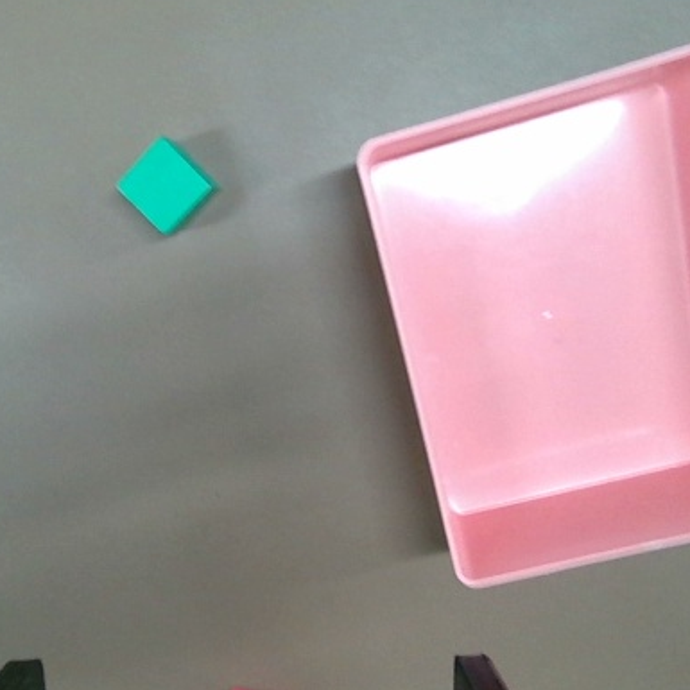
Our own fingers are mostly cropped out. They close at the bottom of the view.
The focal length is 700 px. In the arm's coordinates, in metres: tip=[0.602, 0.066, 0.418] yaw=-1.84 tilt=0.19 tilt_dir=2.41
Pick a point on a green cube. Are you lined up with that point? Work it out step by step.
Green cube: at (167, 185)
Going straight down, the gripper lands at: (321, 341)
Gap right in the image ≈ -0.107 m
Gap up in the image ≈ 0.121 m
Image right, in the arm's axes = (cos(yaw), sin(yaw)) = (cos(-1.84), sin(-1.84)) = (-0.266, -0.964)
Image up, in the arm's axes = (-sin(yaw), cos(yaw)) = (0.964, -0.266)
Move = gap right × image right + gap up × image up = -0.107 × (-0.266, -0.964) + 0.121 × (0.964, -0.266) = (0.145, 0.071) m
New position = tip + move = (0.602, 0.066) + (0.145, 0.071) = (0.747, 0.137) m
Distance to move = √(0.145² + 0.071²) = 0.161 m
Lined up (within 0.02 m)? 0.161 ≥ 0.02, so no
